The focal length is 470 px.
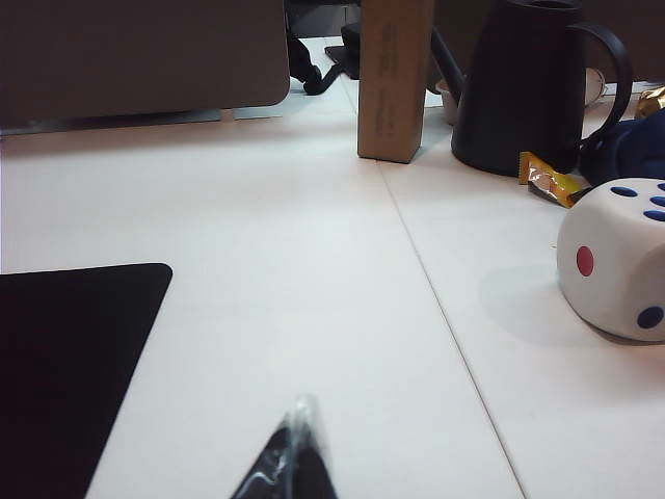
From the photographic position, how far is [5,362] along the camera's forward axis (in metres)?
0.30

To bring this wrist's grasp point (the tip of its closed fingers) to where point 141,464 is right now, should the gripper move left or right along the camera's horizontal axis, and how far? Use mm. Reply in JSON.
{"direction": "left", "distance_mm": 92}

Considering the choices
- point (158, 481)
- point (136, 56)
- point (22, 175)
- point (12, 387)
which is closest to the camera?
point (158, 481)

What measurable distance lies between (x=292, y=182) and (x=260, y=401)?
303 mm

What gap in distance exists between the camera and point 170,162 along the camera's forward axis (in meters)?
0.59

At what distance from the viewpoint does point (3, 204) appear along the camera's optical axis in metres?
0.51

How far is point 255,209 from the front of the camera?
1.571ft

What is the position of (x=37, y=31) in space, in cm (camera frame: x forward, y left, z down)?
(63.5, 40.5, -29.1)

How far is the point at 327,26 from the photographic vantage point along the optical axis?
327.4 centimetres

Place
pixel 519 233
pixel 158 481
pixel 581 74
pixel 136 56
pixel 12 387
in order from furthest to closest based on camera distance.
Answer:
pixel 136 56, pixel 581 74, pixel 519 233, pixel 12 387, pixel 158 481

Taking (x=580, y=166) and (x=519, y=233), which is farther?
(x=580, y=166)

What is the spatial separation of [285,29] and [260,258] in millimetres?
408

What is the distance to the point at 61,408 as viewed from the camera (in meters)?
0.27

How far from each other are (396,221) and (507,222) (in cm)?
10.1

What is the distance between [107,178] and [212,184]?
13.2 cm

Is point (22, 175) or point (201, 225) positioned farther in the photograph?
point (22, 175)

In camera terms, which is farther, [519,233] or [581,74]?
[581,74]

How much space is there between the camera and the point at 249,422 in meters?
0.26

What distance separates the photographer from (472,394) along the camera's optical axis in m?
0.27

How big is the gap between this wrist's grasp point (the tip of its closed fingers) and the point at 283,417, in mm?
179

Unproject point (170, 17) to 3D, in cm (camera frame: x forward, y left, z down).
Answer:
(64.1, 22.6, -31.2)

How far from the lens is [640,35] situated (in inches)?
27.49

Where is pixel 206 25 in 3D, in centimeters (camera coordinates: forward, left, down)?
(65.1, 18.1, -30.5)

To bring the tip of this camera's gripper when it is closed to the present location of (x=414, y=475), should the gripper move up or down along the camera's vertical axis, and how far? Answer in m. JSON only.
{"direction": "down", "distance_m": 0.074}

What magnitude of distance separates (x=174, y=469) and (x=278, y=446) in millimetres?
188

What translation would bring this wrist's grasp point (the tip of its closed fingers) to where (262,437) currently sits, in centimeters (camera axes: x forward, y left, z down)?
(15.9, 3.2, 6.5)

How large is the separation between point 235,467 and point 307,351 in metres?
0.09
